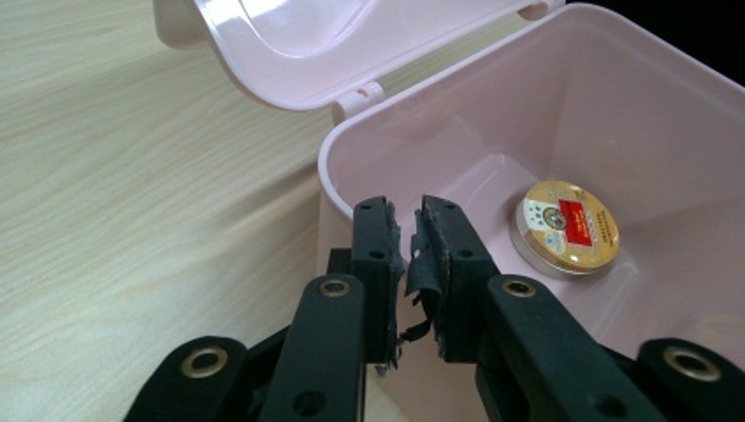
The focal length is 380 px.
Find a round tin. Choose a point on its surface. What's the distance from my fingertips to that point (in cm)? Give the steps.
Where the fingertips would meet: pixel (404, 236), depth ≈ 11.4 cm
Round tin: pixel (564, 231), depth ≈ 25.5 cm
Forward = object depth - fingertip depth = 25.5 - 11.4 = 14.1 cm
Right of the fingertips ≈ 12.0 cm
Down from the fingertips ≈ 0.6 cm
Straight-line distance = √(forward² + right² + down²) = √(14.1² + 12.0² + 0.6²) = 18.5 cm
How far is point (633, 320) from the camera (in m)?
0.253
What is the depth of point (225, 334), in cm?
20.8
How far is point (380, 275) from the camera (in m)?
0.079
